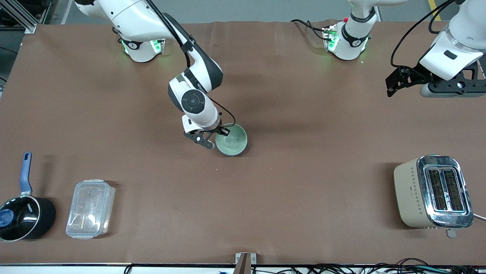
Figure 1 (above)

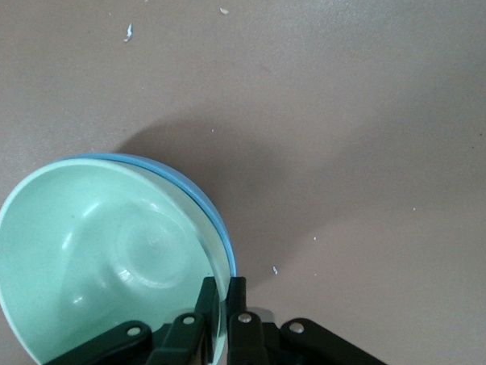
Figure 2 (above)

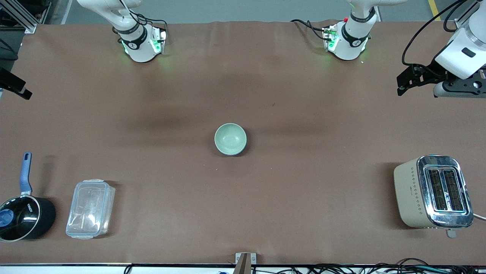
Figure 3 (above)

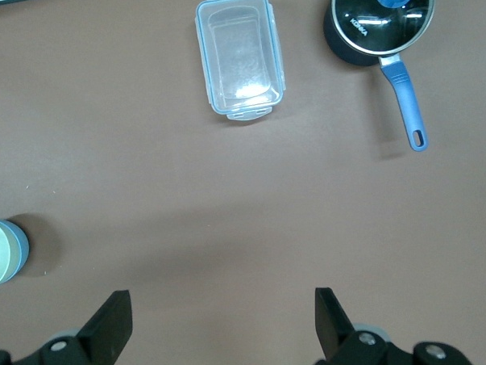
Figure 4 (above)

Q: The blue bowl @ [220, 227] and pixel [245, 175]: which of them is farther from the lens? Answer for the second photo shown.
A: pixel [245, 175]
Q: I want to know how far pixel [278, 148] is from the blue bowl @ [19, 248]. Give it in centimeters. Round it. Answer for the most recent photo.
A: 56 cm
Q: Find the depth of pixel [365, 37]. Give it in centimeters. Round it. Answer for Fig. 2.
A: 19 cm
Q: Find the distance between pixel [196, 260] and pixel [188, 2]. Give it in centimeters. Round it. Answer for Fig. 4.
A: 53 cm
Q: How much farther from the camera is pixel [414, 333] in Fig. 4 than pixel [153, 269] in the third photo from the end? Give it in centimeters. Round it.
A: 44 cm
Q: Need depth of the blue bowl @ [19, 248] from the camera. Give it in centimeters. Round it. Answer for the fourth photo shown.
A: 62 cm
